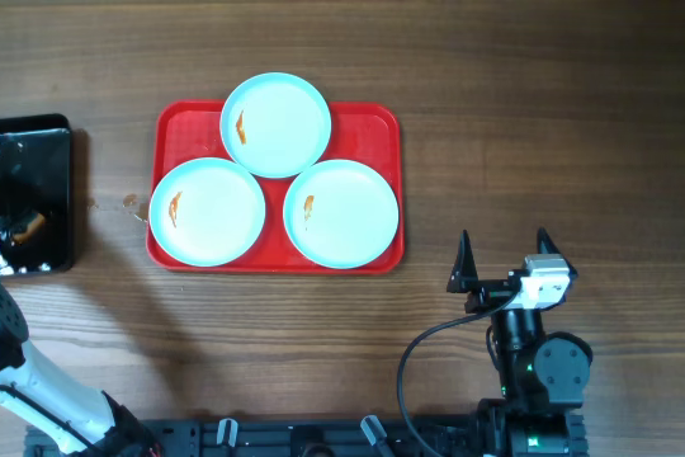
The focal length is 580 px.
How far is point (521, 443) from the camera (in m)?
0.628
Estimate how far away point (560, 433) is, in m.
0.633
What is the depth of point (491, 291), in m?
0.682
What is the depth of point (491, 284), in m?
0.684
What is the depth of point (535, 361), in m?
0.588
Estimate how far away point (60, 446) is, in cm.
63.9
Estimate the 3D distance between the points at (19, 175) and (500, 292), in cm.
69.9
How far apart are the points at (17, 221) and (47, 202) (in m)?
0.052
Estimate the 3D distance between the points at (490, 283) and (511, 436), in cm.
17.0
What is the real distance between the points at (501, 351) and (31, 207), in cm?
67.3
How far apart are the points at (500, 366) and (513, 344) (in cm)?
3.2
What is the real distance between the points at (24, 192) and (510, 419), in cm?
71.5
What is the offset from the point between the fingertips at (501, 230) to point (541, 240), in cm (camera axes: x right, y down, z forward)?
4.9, 1.3, -0.4
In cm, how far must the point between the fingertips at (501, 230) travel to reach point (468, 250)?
6.4
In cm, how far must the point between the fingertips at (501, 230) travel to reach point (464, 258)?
7.7
